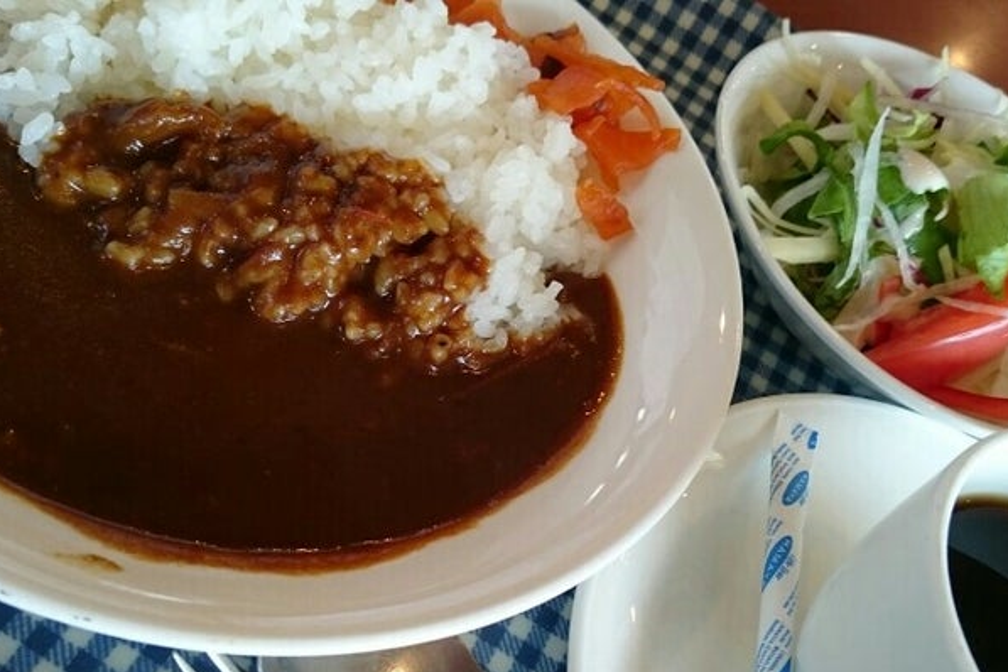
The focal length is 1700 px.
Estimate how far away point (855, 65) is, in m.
0.52
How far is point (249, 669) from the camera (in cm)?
36.8
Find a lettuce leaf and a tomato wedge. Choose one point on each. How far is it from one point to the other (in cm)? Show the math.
Lettuce leaf: at (997, 225), depth ≈ 47.4 cm
Tomato wedge: at (963, 331), depth ≈ 46.5 cm
Difference across the image ≈ 3.2 cm
Depth difference = 47.4 - 46.5 = 0.9 cm
Total distance = √(difference across the image² + depth difference²) = √(3.2² + 0.9²) = 3.3 cm
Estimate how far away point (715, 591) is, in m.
0.39
